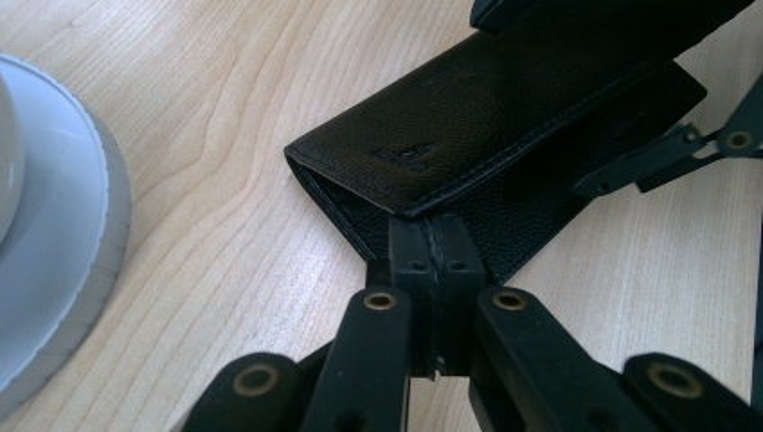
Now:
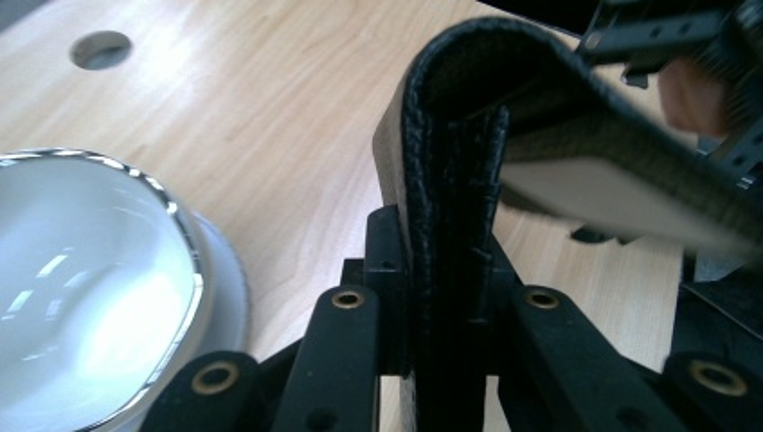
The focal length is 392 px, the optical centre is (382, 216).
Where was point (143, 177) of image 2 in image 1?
out of view
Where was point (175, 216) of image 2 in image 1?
out of view
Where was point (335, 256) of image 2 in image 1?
[263, 130]
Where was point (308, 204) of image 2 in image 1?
[222, 58]
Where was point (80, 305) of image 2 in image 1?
out of view
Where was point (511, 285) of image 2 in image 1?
on the gripper
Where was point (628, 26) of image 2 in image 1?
moved
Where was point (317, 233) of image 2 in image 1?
[236, 98]
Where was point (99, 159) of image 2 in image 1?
out of view
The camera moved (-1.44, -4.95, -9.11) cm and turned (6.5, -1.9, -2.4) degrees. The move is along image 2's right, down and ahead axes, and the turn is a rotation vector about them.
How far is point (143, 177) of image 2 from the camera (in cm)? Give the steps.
Match in image 1: out of view, so can't triangulate
Depth ≈ 18.9 cm
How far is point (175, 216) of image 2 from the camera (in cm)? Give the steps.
Match in image 1: out of view, so can't triangulate
Depth ≈ 18.6 cm
